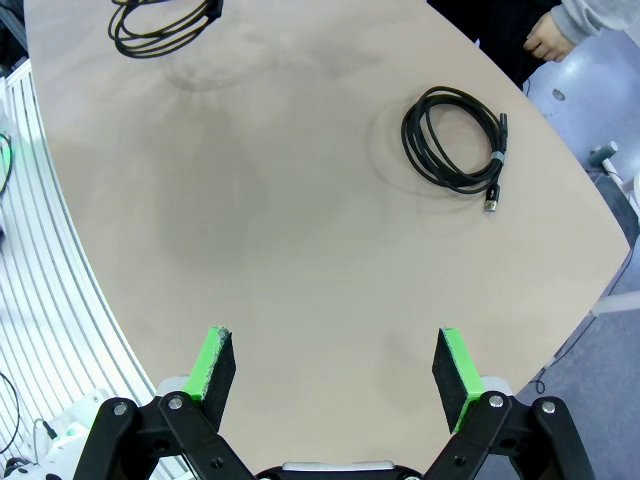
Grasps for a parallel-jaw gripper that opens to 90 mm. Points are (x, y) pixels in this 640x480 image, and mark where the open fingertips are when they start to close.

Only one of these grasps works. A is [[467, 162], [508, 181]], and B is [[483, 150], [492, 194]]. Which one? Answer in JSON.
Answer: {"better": "A", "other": "too_narrow"}

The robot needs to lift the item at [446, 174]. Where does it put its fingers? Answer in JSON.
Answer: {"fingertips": [[404, 103], [434, 124]]}

